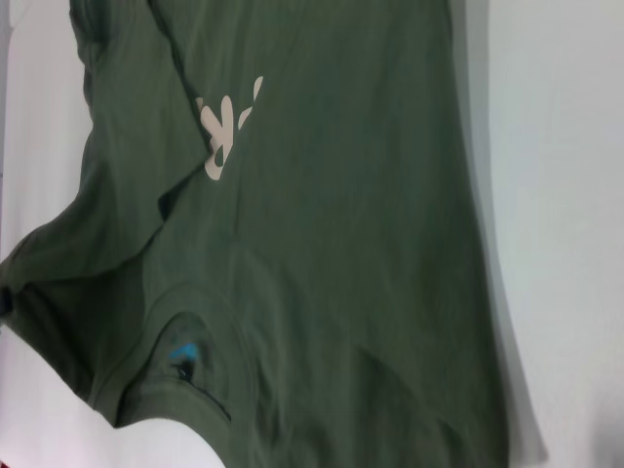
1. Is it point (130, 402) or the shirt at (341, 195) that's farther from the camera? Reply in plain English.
Between point (130, 402) and the shirt at (341, 195), the object deeper in the scene is point (130, 402).
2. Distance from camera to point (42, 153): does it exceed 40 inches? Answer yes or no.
No
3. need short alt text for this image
Dark green shirt with a small pale print, laid out on a white surface.
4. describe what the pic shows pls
A dark green shirt lies on a white surface with its neckline toward the bottom left, a small blue mark inside the collar and a pale printed design on the fabric.
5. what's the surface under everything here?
It's a plain white surface, probably a tabletop.
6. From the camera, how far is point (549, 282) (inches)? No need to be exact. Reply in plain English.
Relative to the camera, point (549, 282) sits at a depth of 8 inches.
